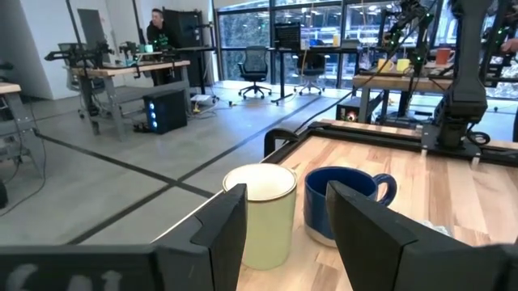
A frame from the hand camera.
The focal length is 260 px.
With x increasing rightward, is the step dx from the image centre to the handle at pixel (384, 178) positive?

yes

Suppose the image is cut down the middle and the two halves trade places. Would the handle at pixel (384, 178) then sit in the left-hand half?

yes

Which side of the image centre has room free of the navy mug at pixel (351, 177), left or right?

left

